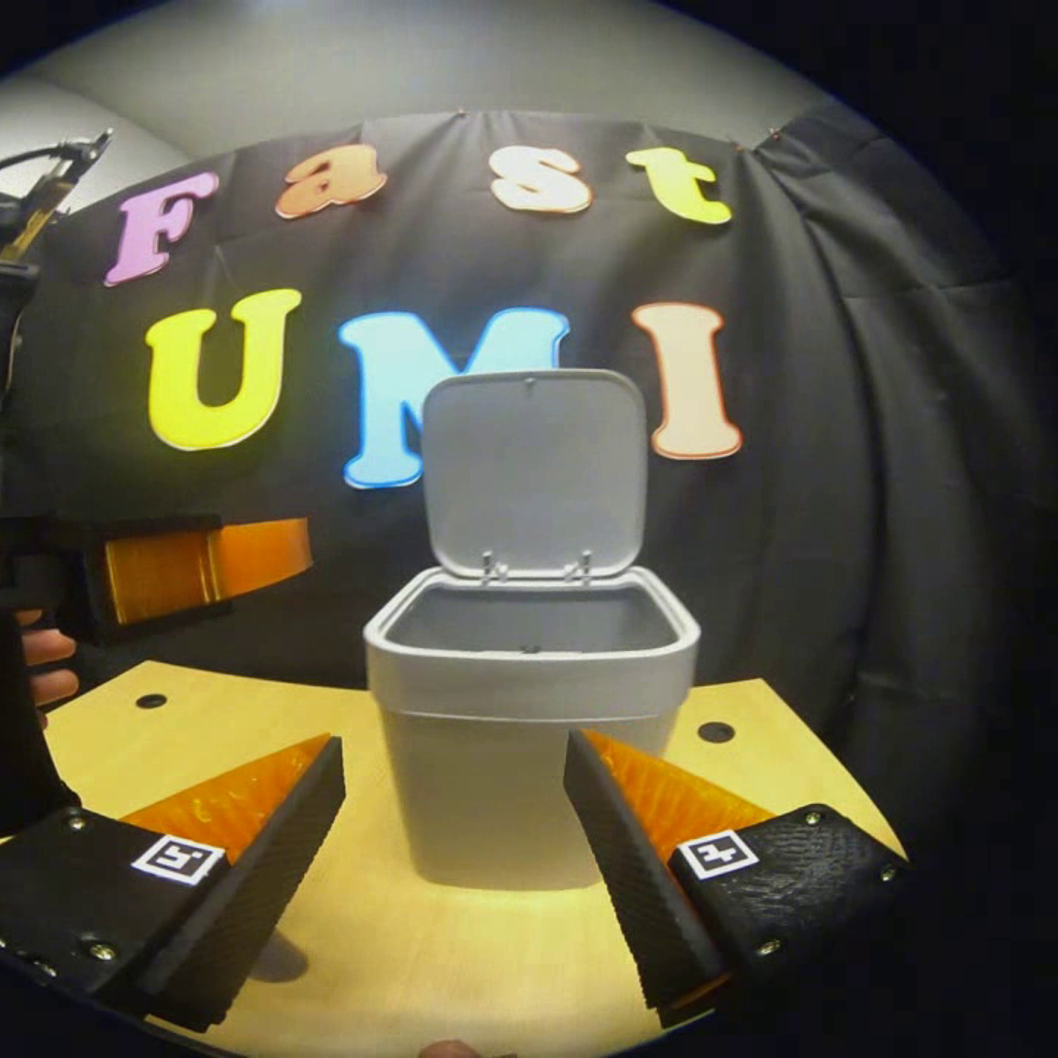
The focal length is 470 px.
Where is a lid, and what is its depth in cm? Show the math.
Pixel: (532, 438)
Endpoints: (424, 479), (645, 470)
Size in pixels = √((645 − 424)² + (479 − 470)²) = 221 px
Physical size ≈ 20.3 cm
Distance = focal length × physical size / size in pixels = 470 × 20.3 / 221 = 43.2 cm
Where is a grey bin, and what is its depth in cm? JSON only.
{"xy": [525, 634], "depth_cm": 44.3}
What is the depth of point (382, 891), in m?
0.296
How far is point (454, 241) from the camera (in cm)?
63.6
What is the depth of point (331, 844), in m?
0.355
